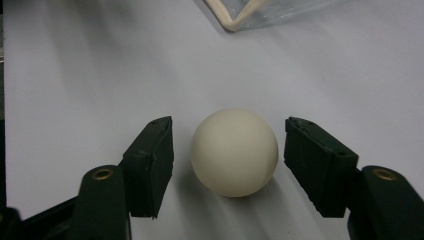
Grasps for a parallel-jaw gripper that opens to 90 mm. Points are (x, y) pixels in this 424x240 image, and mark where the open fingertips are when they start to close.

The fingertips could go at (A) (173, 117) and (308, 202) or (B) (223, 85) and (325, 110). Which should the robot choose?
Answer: A

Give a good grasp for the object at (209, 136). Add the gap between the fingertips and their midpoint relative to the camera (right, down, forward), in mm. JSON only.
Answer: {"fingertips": [[173, 145], [291, 181]], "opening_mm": 62, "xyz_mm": [9, 22, 109]}

